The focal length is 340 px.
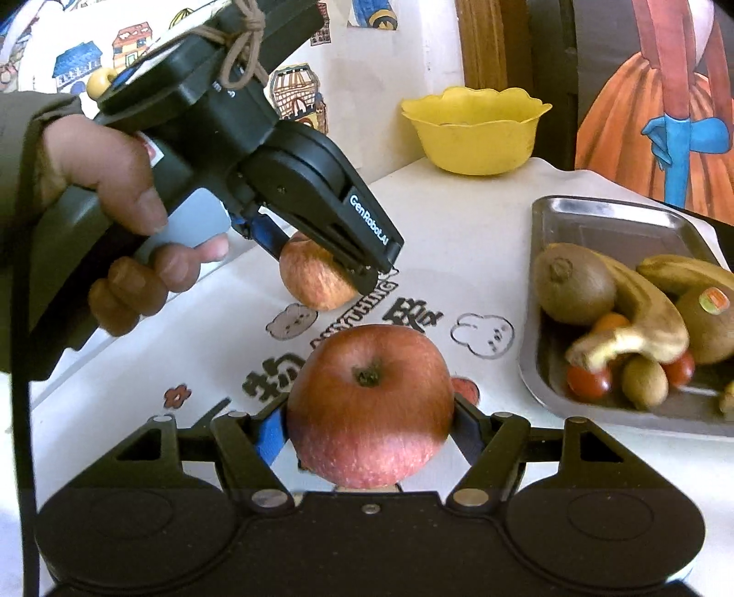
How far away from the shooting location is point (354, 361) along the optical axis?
11.6 centimetres

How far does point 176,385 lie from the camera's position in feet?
0.676

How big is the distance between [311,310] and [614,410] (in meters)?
0.210

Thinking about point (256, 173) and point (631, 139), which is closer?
point (256, 173)

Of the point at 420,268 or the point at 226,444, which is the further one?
the point at 420,268

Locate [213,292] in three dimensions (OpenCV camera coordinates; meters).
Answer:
(-0.143, -0.022, 0.289)

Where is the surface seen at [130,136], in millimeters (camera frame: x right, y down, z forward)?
(-76, -57, 77)

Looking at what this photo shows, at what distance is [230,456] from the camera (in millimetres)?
69

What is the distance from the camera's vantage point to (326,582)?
3.7 centimetres

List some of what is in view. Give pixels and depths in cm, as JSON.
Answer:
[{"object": "redder apple", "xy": [370, 404], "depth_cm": 10.3}, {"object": "tray", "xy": [610, 225], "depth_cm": 29.5}]

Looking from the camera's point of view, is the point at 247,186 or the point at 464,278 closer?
the point at 247,186

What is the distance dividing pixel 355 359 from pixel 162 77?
0.356ft

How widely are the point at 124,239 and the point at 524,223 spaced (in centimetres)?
34.1

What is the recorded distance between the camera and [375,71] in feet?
1.314

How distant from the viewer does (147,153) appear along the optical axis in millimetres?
82

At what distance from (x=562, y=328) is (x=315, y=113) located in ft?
1.138

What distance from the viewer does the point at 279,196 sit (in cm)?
12.7

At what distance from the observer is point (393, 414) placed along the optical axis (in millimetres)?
102
